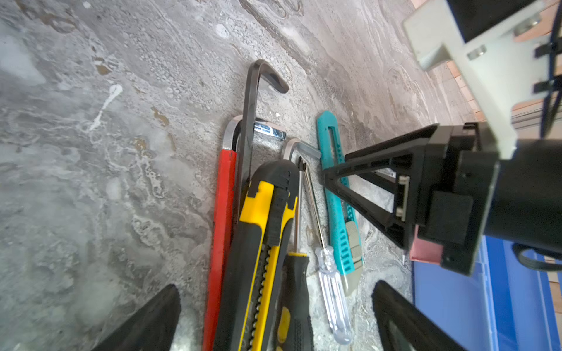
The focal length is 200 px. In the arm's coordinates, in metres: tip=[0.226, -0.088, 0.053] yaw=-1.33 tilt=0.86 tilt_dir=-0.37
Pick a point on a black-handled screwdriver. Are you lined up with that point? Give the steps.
Black-handled screwdriver: at (295, 338)
Where the gripper would land, going straight down: (255, 284)
Offset right in the image ≈ 0.035 m
Offset up in the image ≈ -0.037 m
Image right, in the arm's axes = (cos(yaw), sin(yaw)) = (cos(-1.33), sin(-1.33)) = (0.238, -0.971)
Image up, in the arm's axes = (-sin(yaw), cos(yaw)) = (0.971, 0.238)
Move = offset right * image right + offset up * image up = 0.035 * (0.238, -0.971) + (-0.037) * (0.971, 0.238) = (-0.028, -0.043) m
Goal = tip + move = (0.226, -0.088) + (-0.028, -0.043) = (0.198, -0.131) m
Distance to move = sqrt((-0.028)^2 + (-0.043)^2) = 0.051 m
Lined up (within 0.02 m)? 0.051 >= 0.02, so no
